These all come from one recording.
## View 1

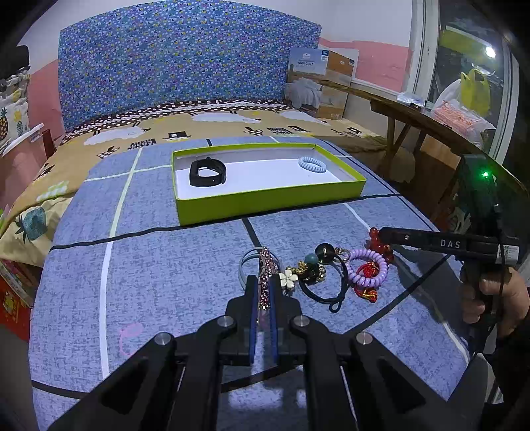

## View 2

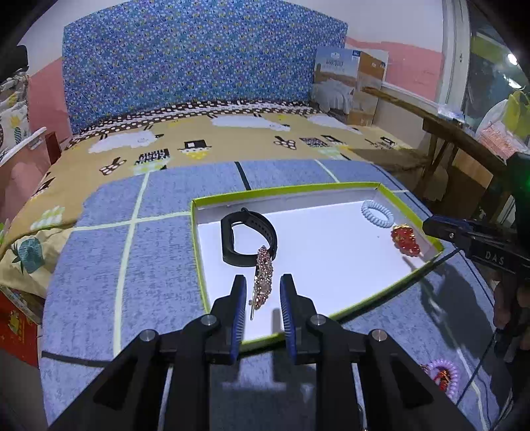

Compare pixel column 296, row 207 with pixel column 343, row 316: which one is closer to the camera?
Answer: pixel column 343, row 316
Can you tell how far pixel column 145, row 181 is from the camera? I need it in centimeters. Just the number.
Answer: 28.1
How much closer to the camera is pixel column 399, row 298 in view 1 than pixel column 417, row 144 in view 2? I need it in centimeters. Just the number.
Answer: 75.9
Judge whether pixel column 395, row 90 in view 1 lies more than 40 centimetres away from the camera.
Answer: Yes.
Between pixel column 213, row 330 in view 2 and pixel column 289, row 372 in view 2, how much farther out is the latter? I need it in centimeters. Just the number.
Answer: 4.6
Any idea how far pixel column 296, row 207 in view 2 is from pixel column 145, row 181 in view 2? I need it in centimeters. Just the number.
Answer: 23.4
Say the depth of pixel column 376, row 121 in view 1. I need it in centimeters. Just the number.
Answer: 111.7
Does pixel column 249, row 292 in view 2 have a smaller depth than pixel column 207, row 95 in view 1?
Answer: Yes.
